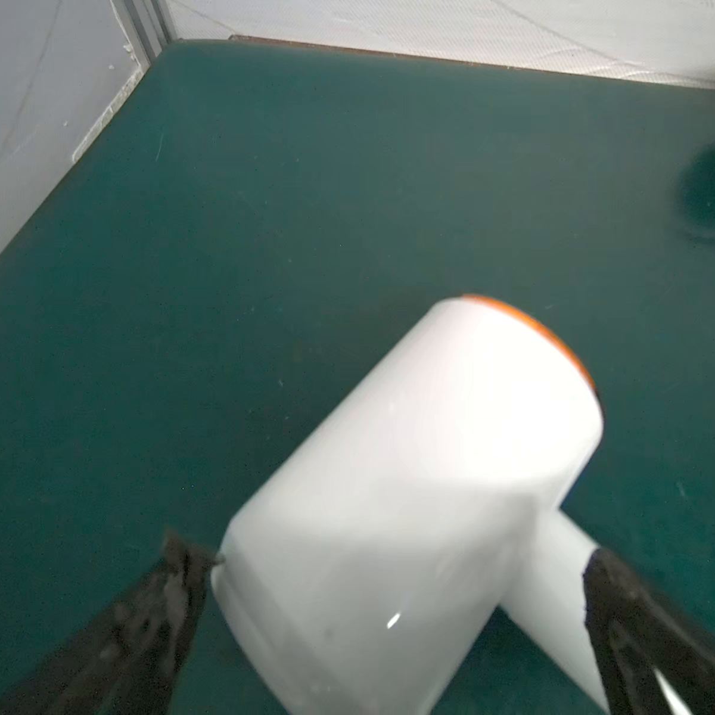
Q: How far do you have to raise or lower the gripper, in its own frame, to point straight at the white dryer at column 413, row 465? Measure in mm.
A: 17 millimetres up
Q: Moving forward 40 millimetres along where it's aimed, does the hand stay short of the white dryer at column 413, row 465?
a. Yes
b. No
A: b
Q: Estimate how far the white dryer at column 413, row 465 sits to the left or right of the gripper tips. Measure in mm.
A: 6 millimetres to the right
